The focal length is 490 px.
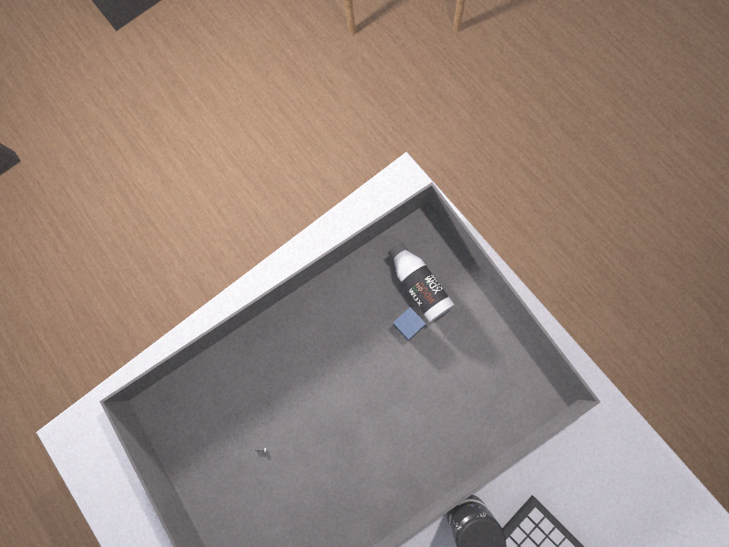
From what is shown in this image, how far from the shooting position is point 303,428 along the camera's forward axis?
773 millimetres

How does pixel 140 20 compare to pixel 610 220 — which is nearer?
pixel 610 220

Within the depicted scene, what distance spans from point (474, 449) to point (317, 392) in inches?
10.07

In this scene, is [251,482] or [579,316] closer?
[251,482]

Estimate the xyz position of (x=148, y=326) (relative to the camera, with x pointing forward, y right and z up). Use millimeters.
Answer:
(1629, -714, -176)

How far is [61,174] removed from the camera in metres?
1.774

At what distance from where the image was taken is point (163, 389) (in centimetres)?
80.1

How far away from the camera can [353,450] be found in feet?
2.494

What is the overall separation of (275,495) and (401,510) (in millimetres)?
192

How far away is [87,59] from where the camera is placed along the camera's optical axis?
6.147 ft

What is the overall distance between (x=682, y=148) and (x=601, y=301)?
1.967 feet

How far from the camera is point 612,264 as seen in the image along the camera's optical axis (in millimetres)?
1571

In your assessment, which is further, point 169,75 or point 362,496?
point 169,75

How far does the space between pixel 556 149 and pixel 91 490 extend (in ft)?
5.215

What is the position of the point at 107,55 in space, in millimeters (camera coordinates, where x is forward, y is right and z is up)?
(1872, -976, 827)

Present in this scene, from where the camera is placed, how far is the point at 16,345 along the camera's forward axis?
64.77 inches

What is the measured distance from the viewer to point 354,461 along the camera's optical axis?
2.483ft
